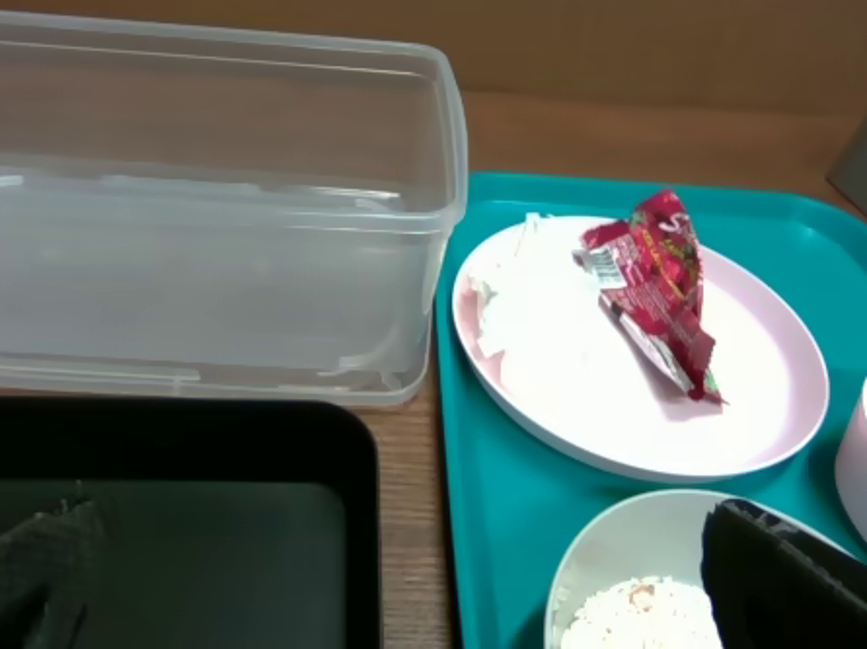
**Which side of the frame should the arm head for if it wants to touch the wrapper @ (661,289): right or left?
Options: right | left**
right

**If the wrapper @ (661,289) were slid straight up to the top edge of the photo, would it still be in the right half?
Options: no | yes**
yes

